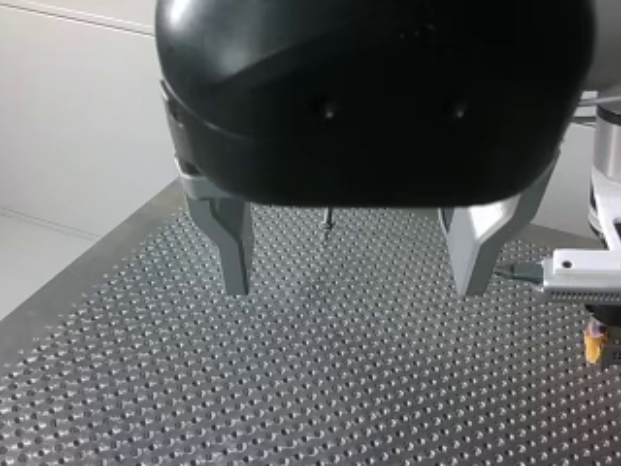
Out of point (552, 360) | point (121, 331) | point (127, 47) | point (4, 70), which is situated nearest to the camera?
point (121, 331)

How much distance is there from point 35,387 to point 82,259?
206mm

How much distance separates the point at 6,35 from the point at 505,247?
56.40 inches

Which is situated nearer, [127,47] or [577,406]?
[577,406]

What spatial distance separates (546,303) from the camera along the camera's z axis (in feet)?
2.468

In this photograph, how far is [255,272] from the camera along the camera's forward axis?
733mm

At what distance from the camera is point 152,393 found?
55.5 cm

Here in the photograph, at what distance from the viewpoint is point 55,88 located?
1.643 metres

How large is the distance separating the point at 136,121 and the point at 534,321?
48.95 inches

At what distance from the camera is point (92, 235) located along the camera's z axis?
6.203ft

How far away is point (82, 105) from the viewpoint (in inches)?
64.88

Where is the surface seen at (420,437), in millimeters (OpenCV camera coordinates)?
(103, 192, 548)

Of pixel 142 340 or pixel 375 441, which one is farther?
pixel 142 340

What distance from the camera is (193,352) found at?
23.92 inches

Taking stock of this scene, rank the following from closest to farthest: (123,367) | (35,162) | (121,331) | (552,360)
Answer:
(123,367) → (121,331) → (552,360) → (35,162)

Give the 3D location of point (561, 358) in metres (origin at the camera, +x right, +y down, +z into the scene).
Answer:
(0.284, 0.142, 0.665)

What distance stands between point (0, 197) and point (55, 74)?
1.747 ft

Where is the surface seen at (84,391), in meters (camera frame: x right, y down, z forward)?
(-0.211, 0.148, 0.549)

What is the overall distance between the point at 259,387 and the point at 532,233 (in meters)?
0.524

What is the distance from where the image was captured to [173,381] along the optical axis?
571mm

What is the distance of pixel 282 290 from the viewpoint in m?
0.711

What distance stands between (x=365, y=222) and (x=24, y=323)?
47.1cm
